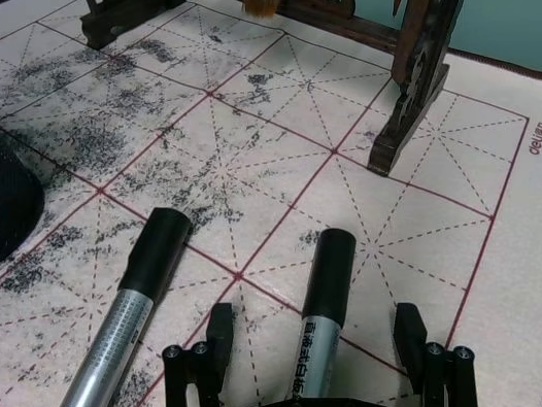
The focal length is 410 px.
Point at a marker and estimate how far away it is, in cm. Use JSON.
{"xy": [155, 257], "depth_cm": 18.8}
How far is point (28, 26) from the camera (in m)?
0.342
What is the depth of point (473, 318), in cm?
18.5
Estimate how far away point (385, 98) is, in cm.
28.5
